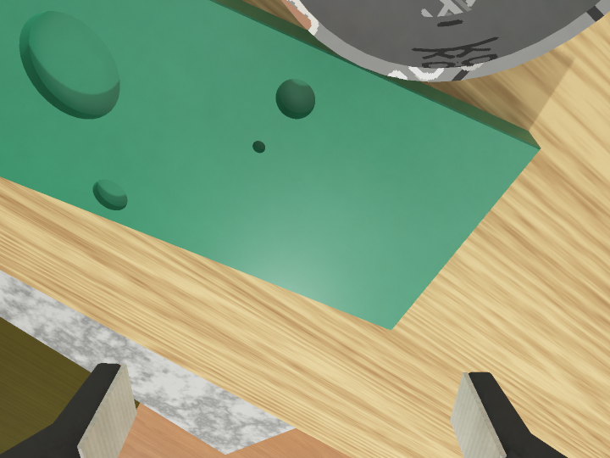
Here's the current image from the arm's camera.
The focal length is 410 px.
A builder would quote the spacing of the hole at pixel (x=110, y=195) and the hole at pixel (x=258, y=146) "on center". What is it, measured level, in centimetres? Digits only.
7
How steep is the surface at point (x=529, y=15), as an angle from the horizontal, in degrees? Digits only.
69
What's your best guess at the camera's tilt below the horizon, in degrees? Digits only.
53
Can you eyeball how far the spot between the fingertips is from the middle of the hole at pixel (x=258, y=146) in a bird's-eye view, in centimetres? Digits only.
5
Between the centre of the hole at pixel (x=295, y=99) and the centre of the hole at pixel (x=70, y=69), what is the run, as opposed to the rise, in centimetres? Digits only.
8
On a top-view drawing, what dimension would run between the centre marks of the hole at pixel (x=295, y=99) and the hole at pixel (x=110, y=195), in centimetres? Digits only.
9
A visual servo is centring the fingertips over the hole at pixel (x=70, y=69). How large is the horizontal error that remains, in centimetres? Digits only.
11
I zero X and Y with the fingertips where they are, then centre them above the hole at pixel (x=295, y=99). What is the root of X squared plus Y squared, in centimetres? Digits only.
6
